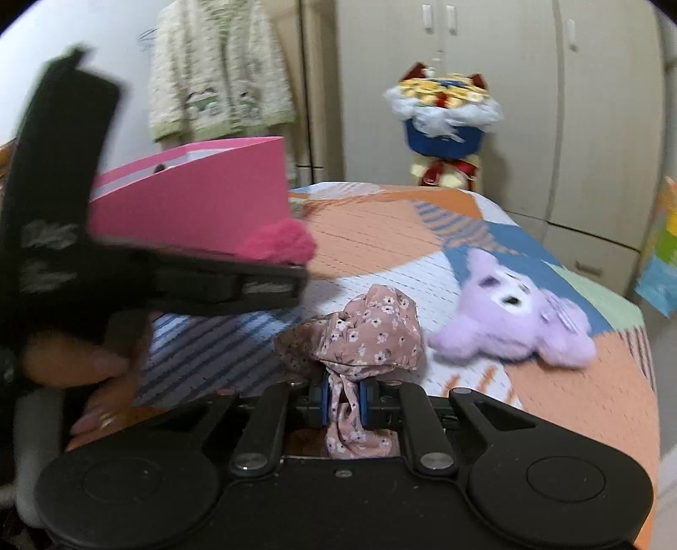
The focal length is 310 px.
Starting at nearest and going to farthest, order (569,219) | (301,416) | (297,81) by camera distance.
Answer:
1. (301,416)
2. (569,219)
3. (297,81)

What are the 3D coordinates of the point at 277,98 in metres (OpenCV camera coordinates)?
(-0.241, -0.748, 0.994)

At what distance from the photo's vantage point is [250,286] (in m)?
0.13

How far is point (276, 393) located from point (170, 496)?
0.05 m

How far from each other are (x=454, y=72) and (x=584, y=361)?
34.96 inches

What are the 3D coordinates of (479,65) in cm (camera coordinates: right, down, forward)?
(38.5, -65.1, 64.1)

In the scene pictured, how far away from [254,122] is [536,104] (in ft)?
3.13

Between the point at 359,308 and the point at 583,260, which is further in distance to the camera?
the point at 583,260

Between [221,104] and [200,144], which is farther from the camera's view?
[221,104]

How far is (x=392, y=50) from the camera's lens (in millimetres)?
735

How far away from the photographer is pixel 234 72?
871 mm

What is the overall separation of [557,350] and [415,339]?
4.06 inches

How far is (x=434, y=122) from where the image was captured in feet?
1.89

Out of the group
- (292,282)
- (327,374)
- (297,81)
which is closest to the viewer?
(327,374)

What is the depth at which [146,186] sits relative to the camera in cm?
18.2

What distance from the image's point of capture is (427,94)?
571mm

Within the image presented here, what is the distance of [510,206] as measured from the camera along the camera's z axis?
2.701 feet

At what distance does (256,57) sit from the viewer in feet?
2.93

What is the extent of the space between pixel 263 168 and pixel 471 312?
8.60 inches

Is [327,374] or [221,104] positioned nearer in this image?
[327,374]

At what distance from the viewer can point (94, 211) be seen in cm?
15.5

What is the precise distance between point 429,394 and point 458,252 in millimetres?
138

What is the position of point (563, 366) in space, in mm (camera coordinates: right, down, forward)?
(144, 44, 164)
